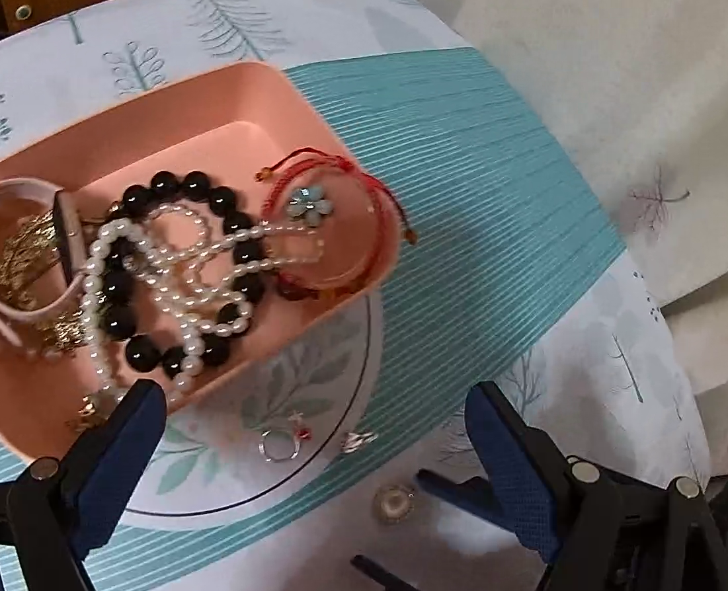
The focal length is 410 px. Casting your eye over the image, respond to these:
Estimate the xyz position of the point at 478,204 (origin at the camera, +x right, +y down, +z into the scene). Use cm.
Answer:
(7.5, -5.8, 25.4)

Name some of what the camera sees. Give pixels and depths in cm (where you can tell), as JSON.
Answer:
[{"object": "pink box", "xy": [240, 104], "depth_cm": 19.7}, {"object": "red cord bracelet", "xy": [381, 212]}, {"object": "counter", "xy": [248, 590], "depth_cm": 13.9}, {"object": "pearl strand", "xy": [182, 283]}, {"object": "round mat", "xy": [315, 358], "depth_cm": 18.4}]

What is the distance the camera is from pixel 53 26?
0.188 metres

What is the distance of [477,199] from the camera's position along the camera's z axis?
255 millimetres

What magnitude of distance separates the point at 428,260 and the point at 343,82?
0.449ft

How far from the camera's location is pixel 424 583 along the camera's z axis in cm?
16.5

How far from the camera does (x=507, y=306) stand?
235 millimetres

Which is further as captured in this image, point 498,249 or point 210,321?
point 498,249

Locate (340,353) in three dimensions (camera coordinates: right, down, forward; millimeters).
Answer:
(-11, 27, 190)

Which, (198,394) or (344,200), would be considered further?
(344,200)

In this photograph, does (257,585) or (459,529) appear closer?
(257,585)

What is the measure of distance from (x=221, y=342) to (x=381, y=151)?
154mm

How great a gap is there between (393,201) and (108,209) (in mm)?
134

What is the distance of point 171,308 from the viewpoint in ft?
0.504

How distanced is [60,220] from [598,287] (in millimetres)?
339

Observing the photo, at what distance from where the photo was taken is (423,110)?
26.9 cm

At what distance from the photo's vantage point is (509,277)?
0.797 feet

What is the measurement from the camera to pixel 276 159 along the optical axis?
0.211 m
